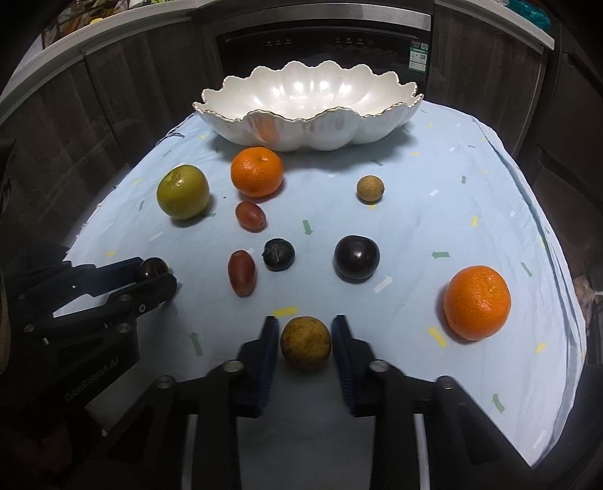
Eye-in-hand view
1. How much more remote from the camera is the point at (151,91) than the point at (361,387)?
11.1 inches
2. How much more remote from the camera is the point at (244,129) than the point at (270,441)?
3.5 inches
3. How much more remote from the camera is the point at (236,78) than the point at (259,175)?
3.9 inches
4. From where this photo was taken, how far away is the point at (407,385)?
2.5 inches
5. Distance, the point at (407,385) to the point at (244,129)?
8.5 inches
